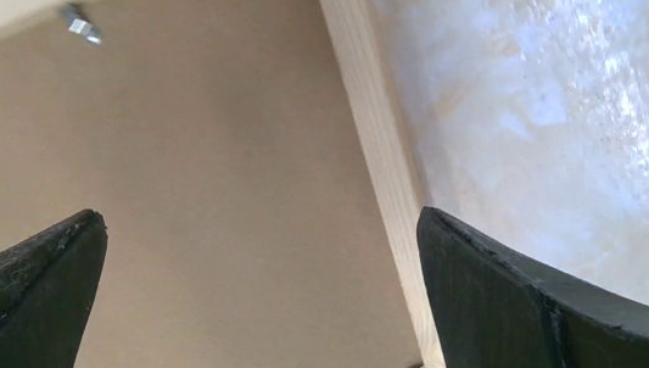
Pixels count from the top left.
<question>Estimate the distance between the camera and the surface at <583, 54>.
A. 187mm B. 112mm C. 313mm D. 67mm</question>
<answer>A</answer>
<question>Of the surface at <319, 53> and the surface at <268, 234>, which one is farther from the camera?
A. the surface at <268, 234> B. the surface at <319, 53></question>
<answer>A</answer>
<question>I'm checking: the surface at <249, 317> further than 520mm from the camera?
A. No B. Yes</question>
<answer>A</answer>
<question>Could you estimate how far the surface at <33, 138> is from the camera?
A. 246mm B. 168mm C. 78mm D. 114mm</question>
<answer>A</answer>
